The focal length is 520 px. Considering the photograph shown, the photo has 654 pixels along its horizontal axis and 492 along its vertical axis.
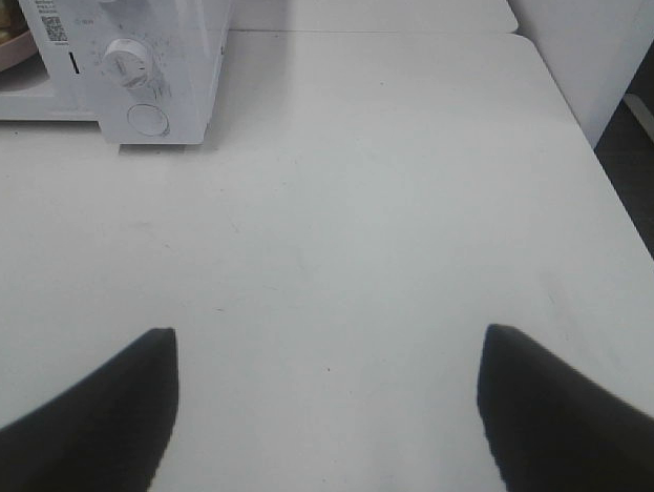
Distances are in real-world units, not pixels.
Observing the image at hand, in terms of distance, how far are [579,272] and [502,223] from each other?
0.075m

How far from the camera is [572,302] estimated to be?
16.57 inches

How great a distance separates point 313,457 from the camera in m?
0.341

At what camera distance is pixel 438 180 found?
1.667 feet

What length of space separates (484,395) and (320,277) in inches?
12.35

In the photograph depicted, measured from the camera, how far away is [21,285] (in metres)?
0.419

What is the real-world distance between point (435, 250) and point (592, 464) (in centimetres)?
37.8

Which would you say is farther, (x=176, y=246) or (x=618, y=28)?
(x=618, y=28)

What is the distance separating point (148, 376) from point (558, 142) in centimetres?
54.4

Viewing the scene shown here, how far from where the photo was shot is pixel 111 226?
46.1 centimetres

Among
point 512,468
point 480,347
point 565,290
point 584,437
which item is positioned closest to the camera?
point 584,437

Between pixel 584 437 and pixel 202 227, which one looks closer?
pixel 584 437

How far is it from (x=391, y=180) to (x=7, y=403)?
35.5 centimetres

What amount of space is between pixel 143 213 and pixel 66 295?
9.6 centimetres

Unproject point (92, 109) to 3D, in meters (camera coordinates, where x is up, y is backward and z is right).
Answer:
(0.123, -0.473, -0.211)

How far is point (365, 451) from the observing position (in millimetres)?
344

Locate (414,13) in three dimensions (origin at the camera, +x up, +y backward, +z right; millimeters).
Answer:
(320, -715, 120)

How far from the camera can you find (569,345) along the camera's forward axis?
39.6 centimetres

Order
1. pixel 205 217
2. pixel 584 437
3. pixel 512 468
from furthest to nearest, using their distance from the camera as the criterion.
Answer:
pixel 205 217 → pixel 512 468 → pixel 584 437

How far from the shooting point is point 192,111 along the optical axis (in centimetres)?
47.6

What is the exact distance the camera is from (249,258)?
44.1cm

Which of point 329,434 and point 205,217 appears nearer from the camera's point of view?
point 329,434

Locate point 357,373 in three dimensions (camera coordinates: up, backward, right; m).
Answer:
(-0.091, -0.378, 0.022)
